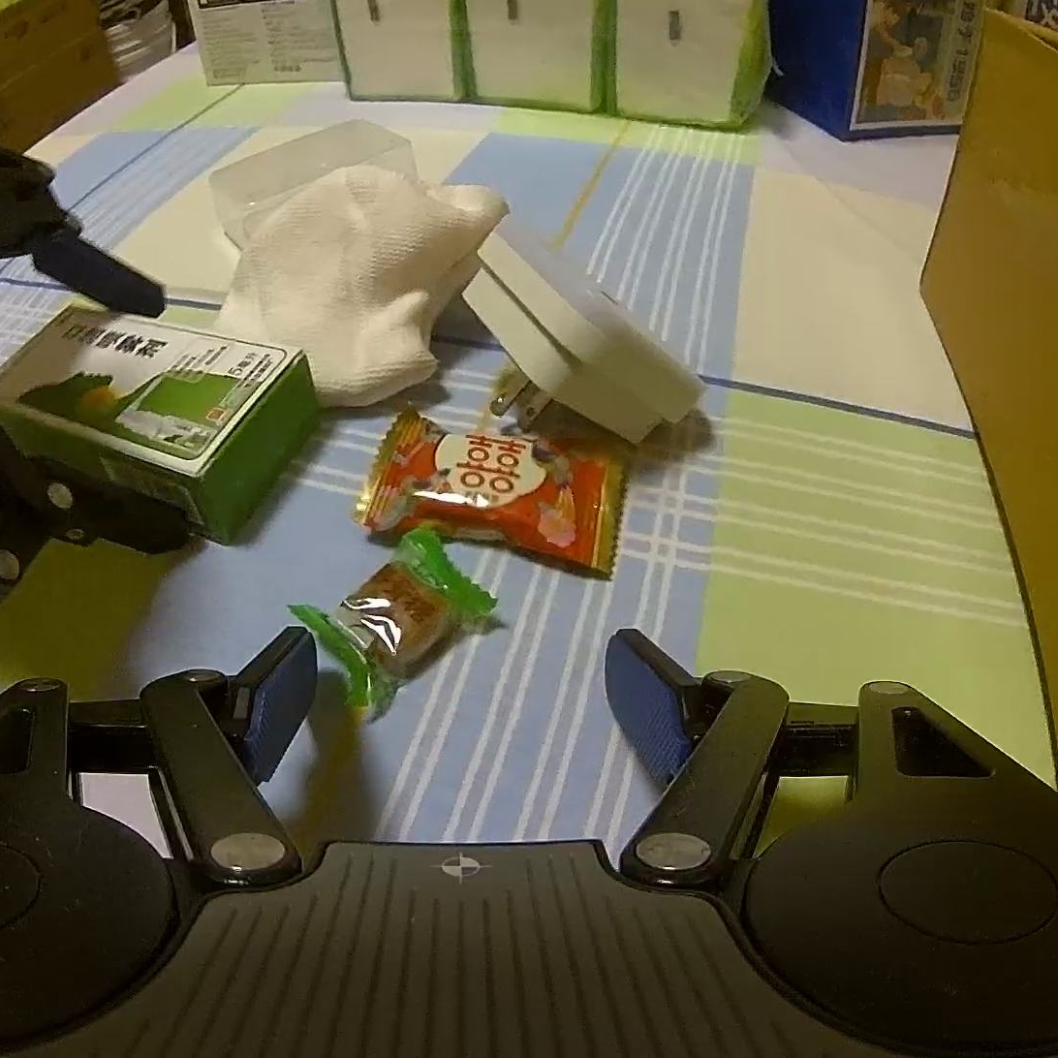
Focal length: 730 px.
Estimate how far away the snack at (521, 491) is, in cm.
20.1
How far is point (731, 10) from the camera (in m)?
0.308
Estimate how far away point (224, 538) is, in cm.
20.1
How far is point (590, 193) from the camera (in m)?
0.321
